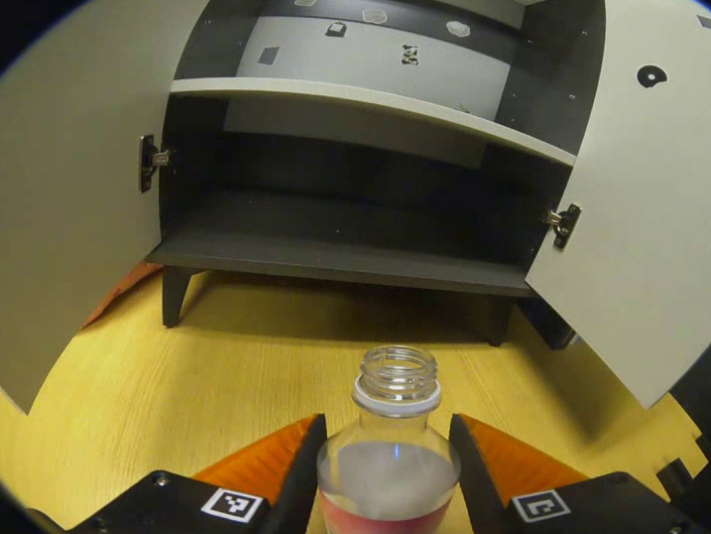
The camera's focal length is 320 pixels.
How much farther into the scene does pixel [237, 145] lie than the wooden table at [231, 392]? Tell me briefly.
Estimated 7.9 inches.

How much farther into the scene does pixel [600, 362] lie than the bottle at [388, 491]? Tell me briefly.
Estimated 11.8 inches.

How much farther into the scene does the cabinet at [350, 223] lie than pixel [612, 316]? Tell me briefly.
Estimated 7.7 inches.

How much farther into the scene does pixel [538, 66] lie than pixel [241, 437]? Tell me briefly.
Estimated 5.0 inches.

How far off is the wooden table at [231, 392] from the bottle at [388, 491]? Tell me briefly.
approx 9.4 inches

Compute the depth of pixel [592, 262] in camera coordinates. Answer in a sentence.
It's 9.7 inches away.

What's the camera's distance to pixel [523, 68]? Tell me briefly.
Roughly 15.8 inches.

